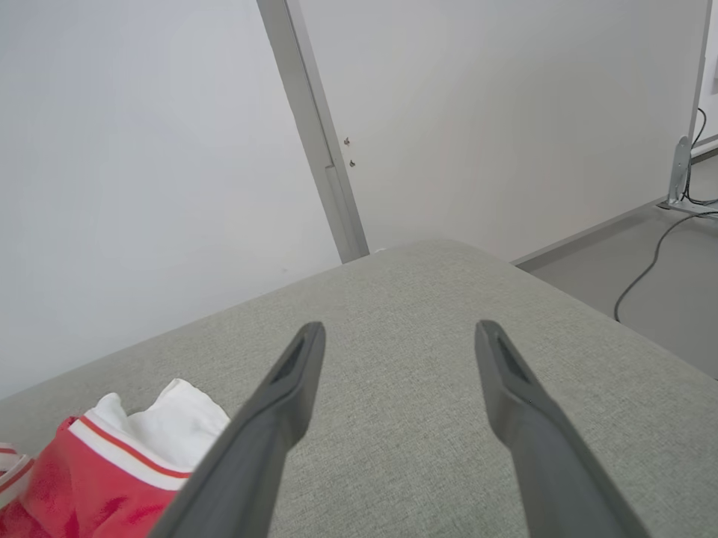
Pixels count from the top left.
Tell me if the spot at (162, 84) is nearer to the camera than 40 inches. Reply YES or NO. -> YES
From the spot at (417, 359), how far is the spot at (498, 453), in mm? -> 100 millimeters
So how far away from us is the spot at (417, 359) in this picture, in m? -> 0.305 meters
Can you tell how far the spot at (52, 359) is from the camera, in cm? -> 59.8 centimeters
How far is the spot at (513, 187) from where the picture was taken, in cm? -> 85.2 centimeters
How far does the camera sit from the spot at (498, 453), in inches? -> 8.7 inches
